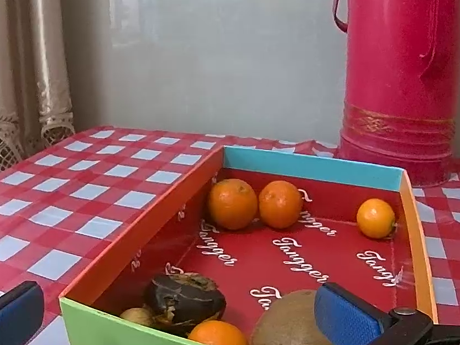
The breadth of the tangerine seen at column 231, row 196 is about 0.040 metres.
